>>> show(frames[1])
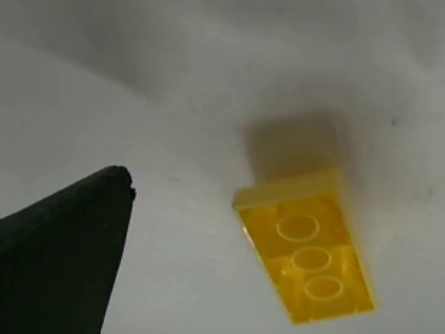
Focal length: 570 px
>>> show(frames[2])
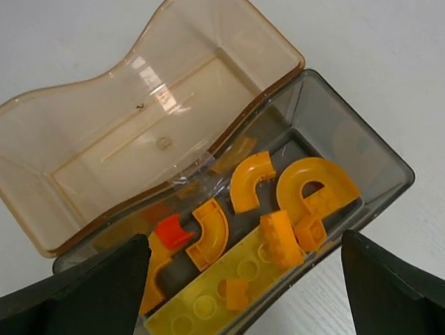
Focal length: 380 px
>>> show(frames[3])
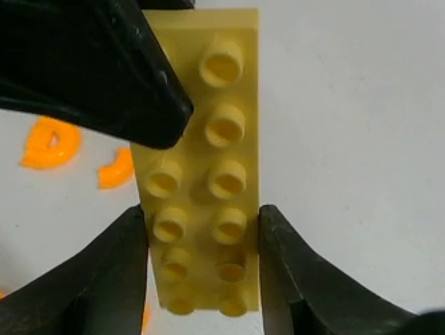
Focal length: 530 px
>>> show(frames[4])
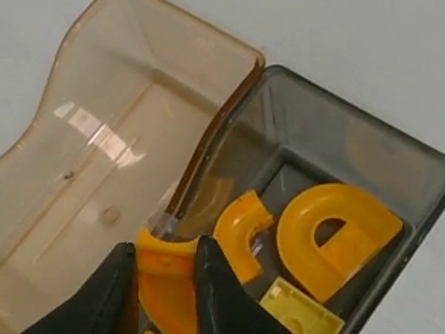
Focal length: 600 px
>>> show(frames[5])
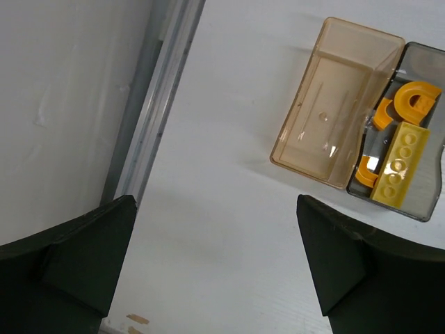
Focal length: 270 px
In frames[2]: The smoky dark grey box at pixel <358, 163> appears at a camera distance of 0.214 m.
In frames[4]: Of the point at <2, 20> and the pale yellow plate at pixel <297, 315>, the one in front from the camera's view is the pale yellow plate at pixel <297, 315>.
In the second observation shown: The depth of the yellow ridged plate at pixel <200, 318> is 0.210 m.
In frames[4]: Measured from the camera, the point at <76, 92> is 0.271 m away.
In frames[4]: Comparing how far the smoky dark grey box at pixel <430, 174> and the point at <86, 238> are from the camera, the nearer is the smoky dark grey box at pixel <430, 174>.
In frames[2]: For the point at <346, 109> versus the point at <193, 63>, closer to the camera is the point at <346, 109>.
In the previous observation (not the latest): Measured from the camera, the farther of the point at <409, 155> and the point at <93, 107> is the point at <93, 107>.
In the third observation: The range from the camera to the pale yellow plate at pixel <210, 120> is 0.118 m.
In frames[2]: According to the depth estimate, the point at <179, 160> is 0.255 m from the camera.
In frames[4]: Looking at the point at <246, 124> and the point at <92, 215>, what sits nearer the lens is the point at <246, 124>.
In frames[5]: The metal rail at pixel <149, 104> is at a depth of 0.399 m.
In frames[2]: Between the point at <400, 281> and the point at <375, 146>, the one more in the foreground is the point at <400, 281>.
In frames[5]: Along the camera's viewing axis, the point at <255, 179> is 0.342 m out.
